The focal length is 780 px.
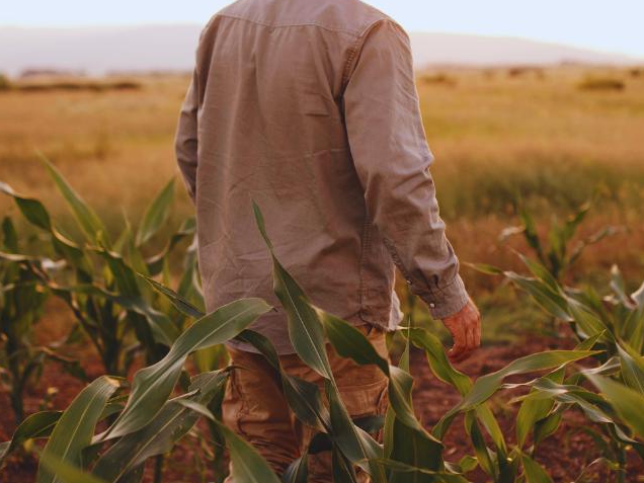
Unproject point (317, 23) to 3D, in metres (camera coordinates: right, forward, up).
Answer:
(-0.01, 1.73, 0.47)

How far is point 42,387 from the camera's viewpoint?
3.99 meters

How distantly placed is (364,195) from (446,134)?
908 centimetres

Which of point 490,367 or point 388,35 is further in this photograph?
point 490,367

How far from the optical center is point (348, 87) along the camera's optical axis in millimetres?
1699

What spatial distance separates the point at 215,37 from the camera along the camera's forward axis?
1.94m

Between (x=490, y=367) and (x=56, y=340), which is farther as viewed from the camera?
(x=56, y=340)

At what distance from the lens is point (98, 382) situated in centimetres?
141

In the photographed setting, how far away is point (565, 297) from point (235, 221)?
85 cm

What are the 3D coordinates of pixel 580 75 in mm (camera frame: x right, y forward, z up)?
(10171, 29913, 6575)

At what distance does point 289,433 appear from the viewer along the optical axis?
2.02 m

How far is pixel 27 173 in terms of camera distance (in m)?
9.00

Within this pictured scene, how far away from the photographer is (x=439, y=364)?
150cm

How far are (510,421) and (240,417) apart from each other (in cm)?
147

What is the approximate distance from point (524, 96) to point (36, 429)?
54.0ft

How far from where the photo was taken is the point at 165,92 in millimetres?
24619

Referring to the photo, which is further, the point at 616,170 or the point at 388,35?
the point at 616,170

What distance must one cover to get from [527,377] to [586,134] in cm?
591

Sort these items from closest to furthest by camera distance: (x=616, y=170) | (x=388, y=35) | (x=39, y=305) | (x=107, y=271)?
(x=388, y=35) → (x=107, y=271) → (x=39, y=305) → (x=616, y=170)

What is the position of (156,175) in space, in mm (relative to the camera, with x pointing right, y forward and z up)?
(-1517, 7621, 613)

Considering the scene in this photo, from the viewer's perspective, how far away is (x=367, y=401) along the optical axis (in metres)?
1.91

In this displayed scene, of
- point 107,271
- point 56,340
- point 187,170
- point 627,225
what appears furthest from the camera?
point 627,225

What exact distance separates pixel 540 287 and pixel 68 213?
5.52m
